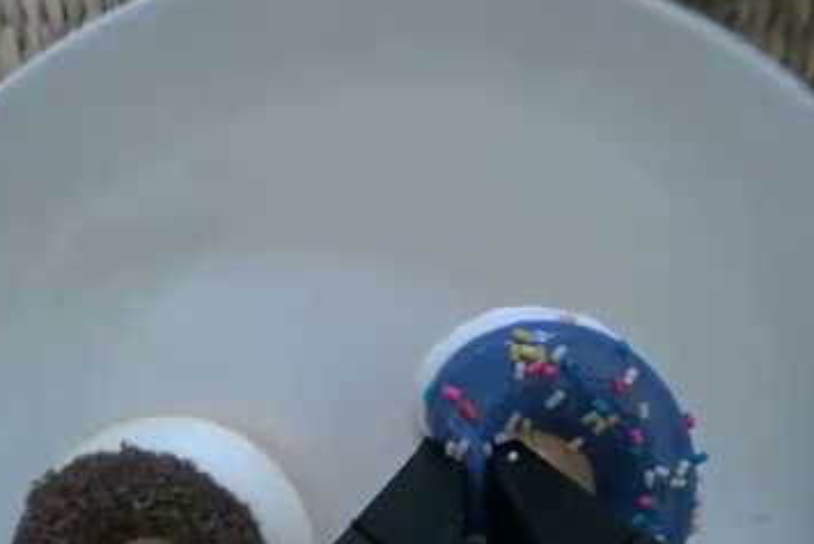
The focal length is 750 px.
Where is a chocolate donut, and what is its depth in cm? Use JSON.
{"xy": [129, 494], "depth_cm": 11.4}
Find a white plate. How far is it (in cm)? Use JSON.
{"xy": [368, 141], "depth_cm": 13.7}
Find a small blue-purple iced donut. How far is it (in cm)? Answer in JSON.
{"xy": [530, 372], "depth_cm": 10.5}
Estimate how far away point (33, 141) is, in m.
0.125
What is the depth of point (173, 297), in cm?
13.7
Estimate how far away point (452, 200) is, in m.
0.137
